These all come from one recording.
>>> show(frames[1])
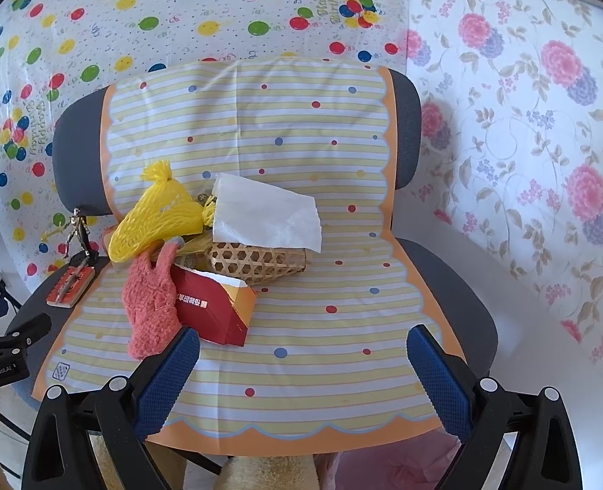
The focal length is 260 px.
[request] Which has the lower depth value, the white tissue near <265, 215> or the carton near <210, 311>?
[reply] the carton
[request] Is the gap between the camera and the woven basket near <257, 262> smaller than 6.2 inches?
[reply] no
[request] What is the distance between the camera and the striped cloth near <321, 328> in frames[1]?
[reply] 12.3 inches
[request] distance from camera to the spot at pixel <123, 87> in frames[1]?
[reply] 14.1 inches
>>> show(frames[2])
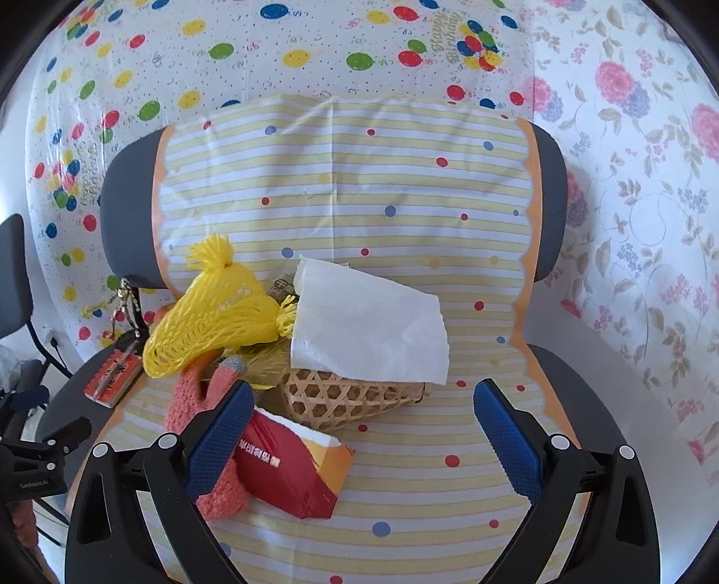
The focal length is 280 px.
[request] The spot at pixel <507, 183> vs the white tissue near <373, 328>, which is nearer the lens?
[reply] the white tissue near <373, 328>
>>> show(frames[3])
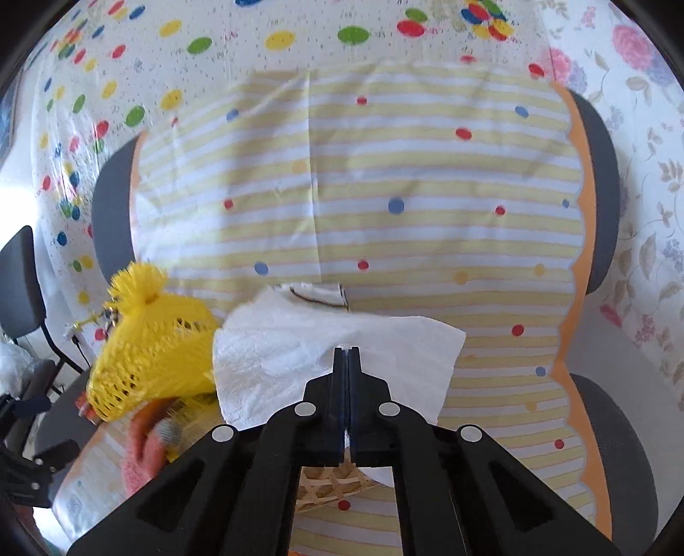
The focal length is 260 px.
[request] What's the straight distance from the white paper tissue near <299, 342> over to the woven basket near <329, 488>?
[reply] 4.1 inches
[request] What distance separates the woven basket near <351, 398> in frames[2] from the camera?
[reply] 9.5 inches
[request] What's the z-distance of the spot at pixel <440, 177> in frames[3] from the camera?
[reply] 8.3 inches
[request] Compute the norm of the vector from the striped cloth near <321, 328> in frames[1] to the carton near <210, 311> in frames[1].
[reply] 5.3 inches
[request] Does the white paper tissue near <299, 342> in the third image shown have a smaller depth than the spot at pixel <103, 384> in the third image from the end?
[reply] yes
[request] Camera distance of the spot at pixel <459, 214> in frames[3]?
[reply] 8.6 inches
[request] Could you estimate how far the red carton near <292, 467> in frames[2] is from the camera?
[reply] 7.7 inches
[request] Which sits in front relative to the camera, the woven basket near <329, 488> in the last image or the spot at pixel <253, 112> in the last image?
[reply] the woven basket near <329, 488> in the last image
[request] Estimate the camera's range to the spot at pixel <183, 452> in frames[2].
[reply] 2.4 inches
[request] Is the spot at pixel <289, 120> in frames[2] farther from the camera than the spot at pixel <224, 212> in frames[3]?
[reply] yes
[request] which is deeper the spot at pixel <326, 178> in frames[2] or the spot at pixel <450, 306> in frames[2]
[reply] the spot at pixel <450, 306> in frames[2]
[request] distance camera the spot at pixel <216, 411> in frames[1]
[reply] 8.6 inches
